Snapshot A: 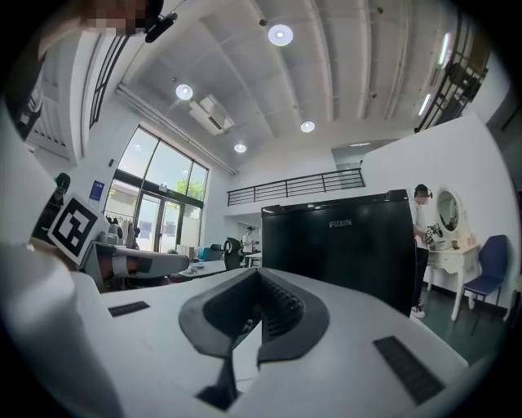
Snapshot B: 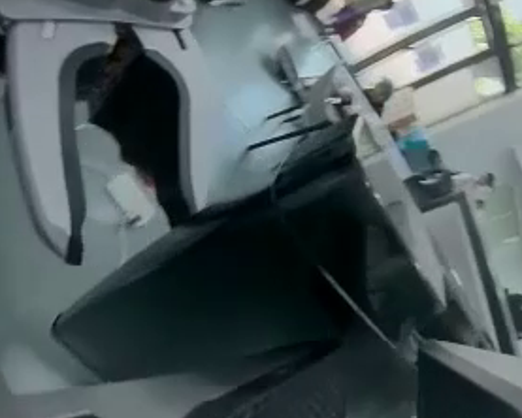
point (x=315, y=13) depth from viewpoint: 11.6 ft.
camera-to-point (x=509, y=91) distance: 11.2 ft.
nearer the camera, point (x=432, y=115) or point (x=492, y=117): Point (x=492, y=117).
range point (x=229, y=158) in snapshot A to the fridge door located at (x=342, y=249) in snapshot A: 21.2 ft.
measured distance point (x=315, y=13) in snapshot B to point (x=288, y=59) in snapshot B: 4.9 ft.
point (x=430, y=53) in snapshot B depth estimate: 12.0 ft.
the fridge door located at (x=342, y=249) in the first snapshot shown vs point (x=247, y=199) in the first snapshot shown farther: Point (x=247, y=199) in the first snapshot shown.
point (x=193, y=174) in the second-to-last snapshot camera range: 15.7 ft.
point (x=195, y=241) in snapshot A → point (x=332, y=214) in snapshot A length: 17.2 ft.
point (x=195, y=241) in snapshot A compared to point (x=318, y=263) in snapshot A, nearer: Point (x=318, y=263) in snapshot A.
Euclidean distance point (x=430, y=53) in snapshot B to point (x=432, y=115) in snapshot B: 3.9 ft.
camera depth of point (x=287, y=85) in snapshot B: 9.2 ft.
